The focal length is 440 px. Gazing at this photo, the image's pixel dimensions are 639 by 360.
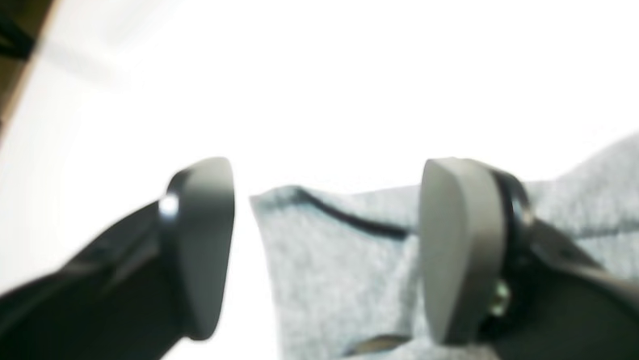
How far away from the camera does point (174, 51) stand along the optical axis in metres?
0.368

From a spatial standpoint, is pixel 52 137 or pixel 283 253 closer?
pixel 283 253

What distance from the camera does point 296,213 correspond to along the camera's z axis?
24.3cm

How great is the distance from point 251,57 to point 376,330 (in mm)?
218

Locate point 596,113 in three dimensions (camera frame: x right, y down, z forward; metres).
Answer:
(0.139, -0.033, 0.218)

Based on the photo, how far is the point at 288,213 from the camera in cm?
24.5

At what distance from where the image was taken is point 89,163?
1.089 ft

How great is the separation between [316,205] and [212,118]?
11.4cm

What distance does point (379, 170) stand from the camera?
0.801 ft

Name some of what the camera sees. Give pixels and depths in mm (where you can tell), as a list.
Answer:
- white table [372,38]: 299 mm
- t-shirt [613,239]

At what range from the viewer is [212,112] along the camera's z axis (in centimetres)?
31.2

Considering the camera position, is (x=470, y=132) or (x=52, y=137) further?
(x=52, y=137)

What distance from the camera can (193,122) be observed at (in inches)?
12.36

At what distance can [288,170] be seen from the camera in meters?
0.263

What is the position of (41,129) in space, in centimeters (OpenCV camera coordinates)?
(-23.8, -4.3, 38.6)

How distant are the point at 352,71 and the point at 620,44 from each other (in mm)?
150

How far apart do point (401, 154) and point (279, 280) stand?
9.5 centimetres
